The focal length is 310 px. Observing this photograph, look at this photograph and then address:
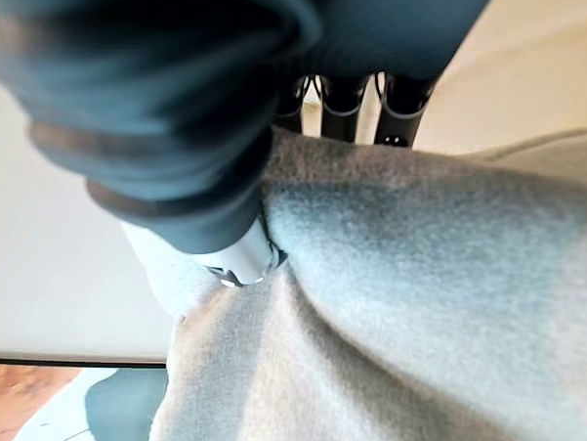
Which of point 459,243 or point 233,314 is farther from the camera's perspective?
point 233,314

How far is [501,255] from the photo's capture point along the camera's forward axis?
8.5 cm

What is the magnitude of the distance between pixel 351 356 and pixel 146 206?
8.0 centimetres

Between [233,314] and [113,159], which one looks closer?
[113,159]

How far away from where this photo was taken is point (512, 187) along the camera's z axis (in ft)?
0.28

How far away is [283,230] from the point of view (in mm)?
100

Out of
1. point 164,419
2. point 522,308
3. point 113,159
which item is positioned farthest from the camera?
point 164,419

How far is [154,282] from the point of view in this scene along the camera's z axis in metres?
0.12

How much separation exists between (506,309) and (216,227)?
0.266ft

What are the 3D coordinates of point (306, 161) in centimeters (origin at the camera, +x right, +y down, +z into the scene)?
(0.4, -1.9, 10.0)

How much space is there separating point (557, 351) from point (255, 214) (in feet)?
0.29

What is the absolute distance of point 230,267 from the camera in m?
0.10

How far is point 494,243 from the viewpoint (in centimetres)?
8.5

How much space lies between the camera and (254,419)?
0.357 ft

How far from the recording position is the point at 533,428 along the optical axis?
88 millimetres

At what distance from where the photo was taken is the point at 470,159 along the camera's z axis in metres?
0.09

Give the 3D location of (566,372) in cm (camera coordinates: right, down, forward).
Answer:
(7.3, 4.0, 8.4)

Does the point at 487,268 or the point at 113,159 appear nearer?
the point at 113,159

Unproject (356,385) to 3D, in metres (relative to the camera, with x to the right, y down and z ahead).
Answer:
(0.020, 0.053, 0.098)

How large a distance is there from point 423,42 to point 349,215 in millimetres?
45

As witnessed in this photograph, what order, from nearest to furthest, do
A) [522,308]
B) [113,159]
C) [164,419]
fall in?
1. [113,159]
2. [522,308]
3. [164,419]

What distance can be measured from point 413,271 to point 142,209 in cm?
7.3
